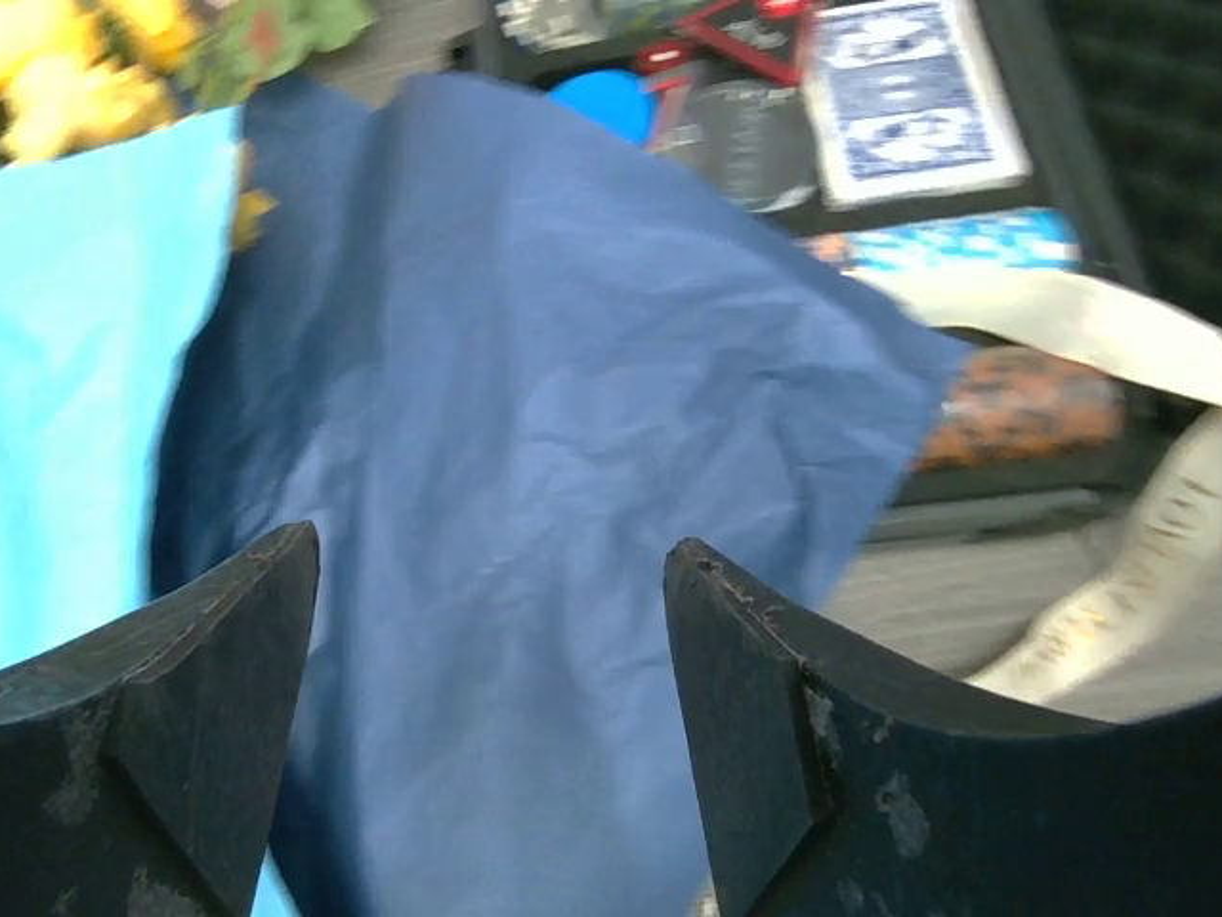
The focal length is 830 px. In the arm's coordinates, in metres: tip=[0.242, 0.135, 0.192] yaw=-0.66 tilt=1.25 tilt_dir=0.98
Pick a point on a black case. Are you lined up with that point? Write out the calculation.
Black case: at (1062, 488)
Spot straight below the gripper: (577, 658)
Offset right in the image ≈ 0.159 m
Offset up in the image ≈ 0.048 m
Image right, in the arm's axes = (cos(yaw), sin(yaw)) = (cos(-0.66), sin(-0.66)) = (0.790, -0.613)
Image up, in the arm's axes = (-sin(yaw), cos(yaw)) = (0.613, 0.790)
Move = offset right * image right + offset up * image up = 0.159 * (0.790, -0.613) + 0.048 * (0.613, 0.790) = (0.155, -0.060) m
New position = tip + move = (0.242, 0.135) + (0.155, -0.060) = (0.397, 0.075) m
Distance to move = sqrt(0.155^2 + (-0.060)^2) = 0.166 m
Lined up (within 0.02 m)? 0.166 >= 0.02, so no
